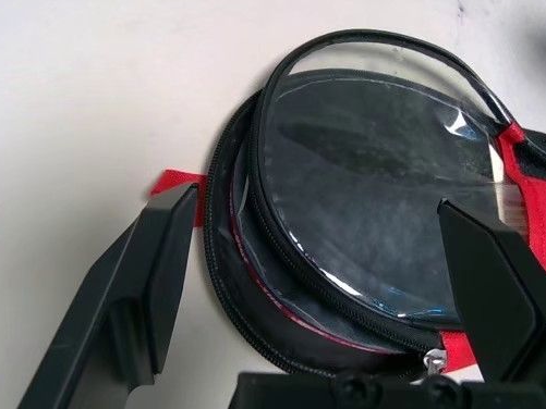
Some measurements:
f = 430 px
**Question:** If you measured from the camera, would the surface at (235, 233) or the surface at (287, 88) be closer? Answer in a sentence.
**Answer:** The closer one is the surface at (235, 233).

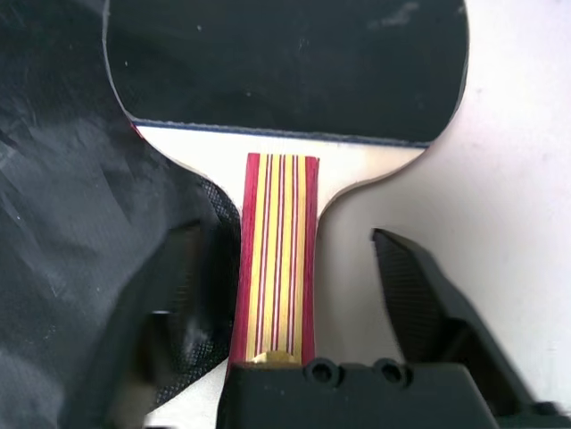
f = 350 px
**Question:** If you measured from the camera, would the surface at (372, 408) or the surface at (357, 357) be closer? Answer in a sentence.
**Answer:** The closer one is the surface at (372, 408).

